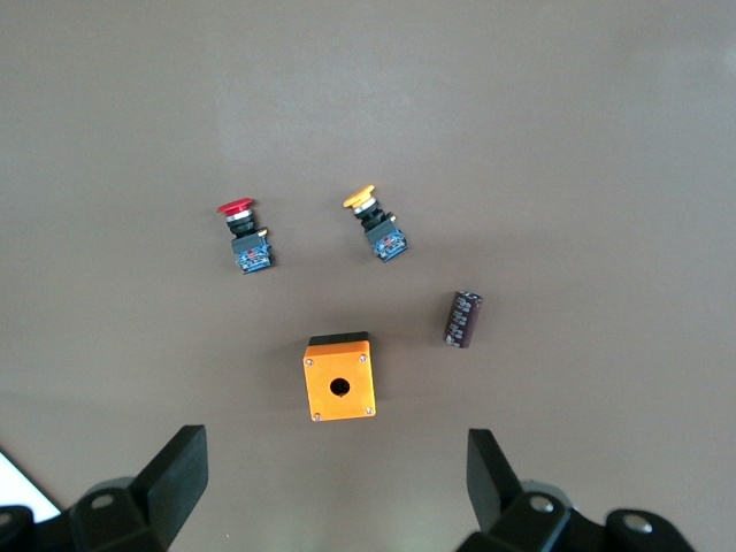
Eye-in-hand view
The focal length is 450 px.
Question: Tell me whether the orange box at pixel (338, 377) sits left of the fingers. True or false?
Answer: True.

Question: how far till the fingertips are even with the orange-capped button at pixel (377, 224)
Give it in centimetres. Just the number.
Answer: 33.1

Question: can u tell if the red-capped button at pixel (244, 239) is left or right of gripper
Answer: left

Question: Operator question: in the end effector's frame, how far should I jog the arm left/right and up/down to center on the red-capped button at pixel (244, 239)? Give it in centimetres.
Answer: left: 12.3, then up: 6.3

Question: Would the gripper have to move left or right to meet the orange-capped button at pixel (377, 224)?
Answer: right

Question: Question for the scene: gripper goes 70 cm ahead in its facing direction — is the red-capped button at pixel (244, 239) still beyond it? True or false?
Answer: False.

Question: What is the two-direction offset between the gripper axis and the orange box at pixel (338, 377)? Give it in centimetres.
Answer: left: 2.1, then down: 8.5

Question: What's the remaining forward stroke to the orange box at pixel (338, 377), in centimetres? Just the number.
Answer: 31.2

